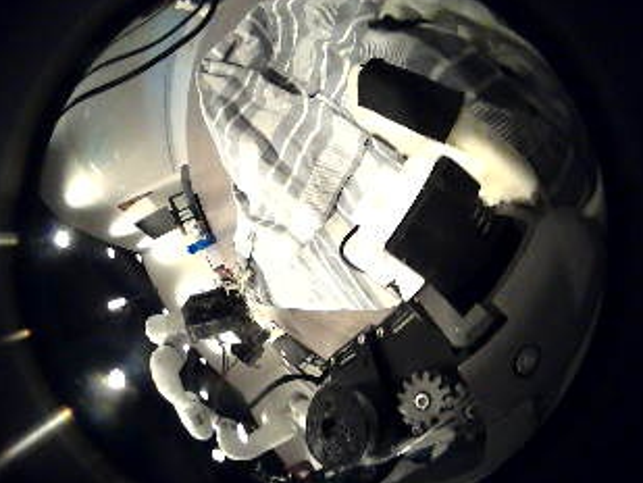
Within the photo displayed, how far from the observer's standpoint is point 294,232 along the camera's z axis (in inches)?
6.17

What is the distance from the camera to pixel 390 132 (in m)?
0.08

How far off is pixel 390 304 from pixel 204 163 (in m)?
0.67

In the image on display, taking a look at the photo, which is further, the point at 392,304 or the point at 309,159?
the point at 392,304

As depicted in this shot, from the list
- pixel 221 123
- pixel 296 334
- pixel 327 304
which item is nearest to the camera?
pixel 221 123

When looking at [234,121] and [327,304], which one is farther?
[327,304]

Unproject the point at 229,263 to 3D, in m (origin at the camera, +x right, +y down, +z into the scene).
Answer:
(-0.660, 0.161, 1.031)

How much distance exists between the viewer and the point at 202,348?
2.99m

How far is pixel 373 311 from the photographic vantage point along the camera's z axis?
18.8 centimetres

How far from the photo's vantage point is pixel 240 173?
0.394ft

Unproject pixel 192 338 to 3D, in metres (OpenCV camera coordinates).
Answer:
(-0.279, 0.213, 0.243)

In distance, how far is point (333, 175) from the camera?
10.6 centimetres

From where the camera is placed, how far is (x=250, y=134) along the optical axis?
92mm

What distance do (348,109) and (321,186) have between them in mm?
58

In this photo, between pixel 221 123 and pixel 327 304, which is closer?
pixel 221 123

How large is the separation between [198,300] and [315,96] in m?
0.45

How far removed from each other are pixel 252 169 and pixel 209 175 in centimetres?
52.8

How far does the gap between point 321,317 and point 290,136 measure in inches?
12.40

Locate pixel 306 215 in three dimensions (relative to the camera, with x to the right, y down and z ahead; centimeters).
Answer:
(-1.2, -2.1, 12.8)

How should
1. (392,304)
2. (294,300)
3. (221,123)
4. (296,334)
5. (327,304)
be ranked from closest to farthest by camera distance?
(221,123), (392,304), (327,304), (294,300), (296,334)

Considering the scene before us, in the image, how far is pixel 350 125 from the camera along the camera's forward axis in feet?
0.27

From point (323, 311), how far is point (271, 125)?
0.29m

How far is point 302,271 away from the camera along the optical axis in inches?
9.32
